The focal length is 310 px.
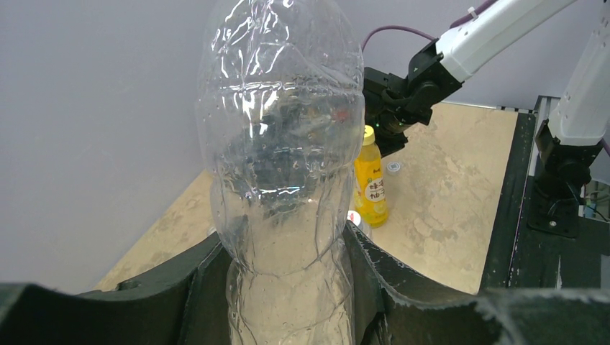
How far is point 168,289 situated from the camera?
0.067 m

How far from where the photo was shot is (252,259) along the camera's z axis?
0.325 ft

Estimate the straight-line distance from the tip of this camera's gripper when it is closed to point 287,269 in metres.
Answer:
0.047

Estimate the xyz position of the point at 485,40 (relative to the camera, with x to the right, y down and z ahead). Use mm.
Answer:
(222, -167, 386)

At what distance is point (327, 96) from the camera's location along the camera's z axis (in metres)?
0.093

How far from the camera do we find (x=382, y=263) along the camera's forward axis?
0.091 meters

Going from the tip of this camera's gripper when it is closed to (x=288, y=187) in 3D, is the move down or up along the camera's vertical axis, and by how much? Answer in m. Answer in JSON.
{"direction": "up", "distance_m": 0.020}

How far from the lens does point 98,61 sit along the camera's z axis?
59.2cm

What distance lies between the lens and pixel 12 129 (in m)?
0.509

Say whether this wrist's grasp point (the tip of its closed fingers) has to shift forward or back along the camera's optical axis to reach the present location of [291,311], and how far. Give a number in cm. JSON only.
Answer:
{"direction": "back", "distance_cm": 4.2}

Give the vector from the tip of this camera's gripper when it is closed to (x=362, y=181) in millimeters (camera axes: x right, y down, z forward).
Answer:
(100, -11, 386)

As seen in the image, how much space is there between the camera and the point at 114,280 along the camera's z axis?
2.197ft

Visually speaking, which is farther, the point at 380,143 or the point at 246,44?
the point at 380,143

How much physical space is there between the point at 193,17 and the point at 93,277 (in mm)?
633

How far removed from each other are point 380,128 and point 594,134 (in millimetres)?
305

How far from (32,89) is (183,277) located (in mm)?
643

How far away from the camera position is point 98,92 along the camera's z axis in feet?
1.976

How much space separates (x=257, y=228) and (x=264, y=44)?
5.4 cm

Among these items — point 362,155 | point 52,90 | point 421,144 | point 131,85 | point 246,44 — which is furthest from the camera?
point 421,144

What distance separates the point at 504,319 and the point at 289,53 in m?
0.081

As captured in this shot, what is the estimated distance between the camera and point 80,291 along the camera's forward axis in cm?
65.0

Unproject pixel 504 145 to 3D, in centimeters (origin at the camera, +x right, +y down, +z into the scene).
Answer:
(43.8, -6.3, 68.9)

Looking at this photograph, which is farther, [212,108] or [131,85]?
[131,85]

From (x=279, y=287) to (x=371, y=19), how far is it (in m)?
0.871

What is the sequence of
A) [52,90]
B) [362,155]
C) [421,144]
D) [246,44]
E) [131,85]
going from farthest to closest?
[421,144] → [131,85] → [52,90] → [362,155] → [246,44]

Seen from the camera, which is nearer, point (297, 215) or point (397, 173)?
point (297, 215)

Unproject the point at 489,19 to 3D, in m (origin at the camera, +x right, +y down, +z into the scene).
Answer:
(0.220, -0.188, 0.374)
